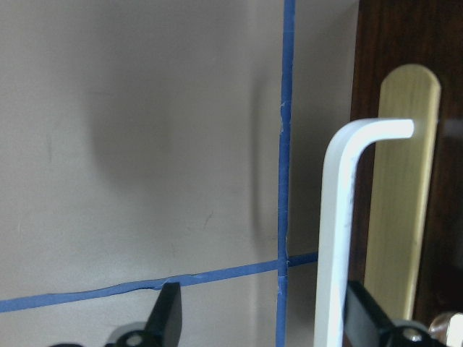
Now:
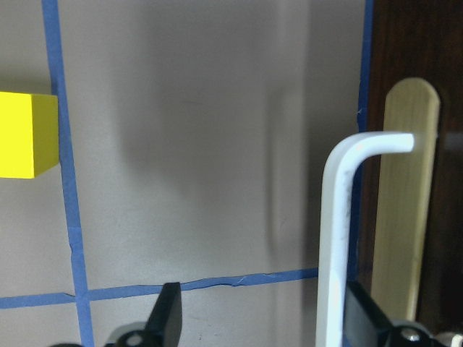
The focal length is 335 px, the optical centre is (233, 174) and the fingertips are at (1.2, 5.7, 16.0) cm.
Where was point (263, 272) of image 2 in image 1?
[188, 272]
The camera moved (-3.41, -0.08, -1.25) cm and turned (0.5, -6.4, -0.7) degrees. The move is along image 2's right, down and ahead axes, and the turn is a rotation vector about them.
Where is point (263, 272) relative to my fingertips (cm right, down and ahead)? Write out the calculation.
Match in image 1: (188, 272)
Lens distortion: small
Without the rotation = (188, 272) rotated by (-0.5, 6.4, 0.7) degrees = (224, 274)
Disparity in x = 224 − 263 = -39 px
Pixels from centre = 224 − 233 = -9 px
Depth = (focal length × move right − pixels from centre × move ahead) / disparity = (335 × (-3.41) − (-9) × (-1.25)) / (-39) = (-1142.35 − 11.25) / (-39) = -1153.6 / (-39) = 29.6 cm
Right of the camera = (x − centre x) × depth / focal length = (263 − 233) × 29.6 / 335 = 2.7 cm
Down from the camera = (y − centre y) × depth / focal length = (272 − 174) × 29.6 / 335 = 8.7 cm
From the fingertips = (right, down, depth) − fingertips = (2.7, 8.7, 29.6) − (1.2, 5.7, 16.0) = (1.5, 3.0, 13.6) cm
Is that point where the fingertips would close? no
